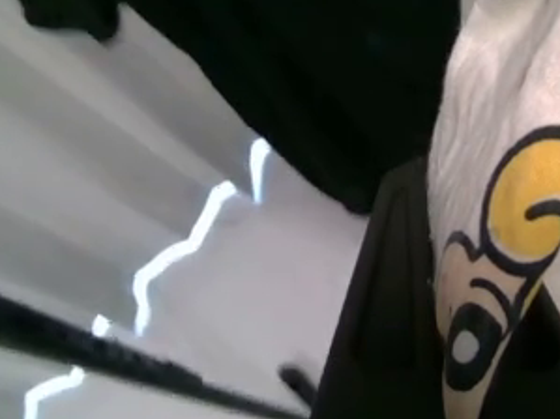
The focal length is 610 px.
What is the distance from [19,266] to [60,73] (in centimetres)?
40.2

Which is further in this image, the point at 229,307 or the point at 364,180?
the point at 229,307

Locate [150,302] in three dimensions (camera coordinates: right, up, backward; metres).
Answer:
(-0.296, -0.219, -1.512)

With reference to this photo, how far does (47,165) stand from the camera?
125.8cm

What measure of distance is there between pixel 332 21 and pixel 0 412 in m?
1.295

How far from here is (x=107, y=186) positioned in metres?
1.354

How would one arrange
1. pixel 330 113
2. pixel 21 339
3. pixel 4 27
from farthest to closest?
pixel 4 27, pixel 330 113, pixel 21 339

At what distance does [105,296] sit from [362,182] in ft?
2.801

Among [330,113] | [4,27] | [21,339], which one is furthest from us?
[4,27]

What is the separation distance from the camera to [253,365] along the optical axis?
1.298 m

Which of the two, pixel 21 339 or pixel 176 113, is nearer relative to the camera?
pixel 21 339

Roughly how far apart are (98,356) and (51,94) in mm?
699

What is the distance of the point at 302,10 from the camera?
0.561m

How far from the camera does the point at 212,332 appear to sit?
1.387m

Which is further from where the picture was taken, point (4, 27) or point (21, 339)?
point (4, 27)

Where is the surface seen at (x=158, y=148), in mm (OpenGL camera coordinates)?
(-255, 132, -1374)

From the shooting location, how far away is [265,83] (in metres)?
0.685

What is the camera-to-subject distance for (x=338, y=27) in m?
0.572

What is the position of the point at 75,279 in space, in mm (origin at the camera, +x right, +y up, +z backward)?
(-433, -152, -1409)

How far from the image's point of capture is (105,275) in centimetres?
146.7

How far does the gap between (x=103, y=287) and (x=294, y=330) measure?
470 millimetres

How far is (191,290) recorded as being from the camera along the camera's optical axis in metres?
1.464

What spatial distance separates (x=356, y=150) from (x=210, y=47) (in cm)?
21.7
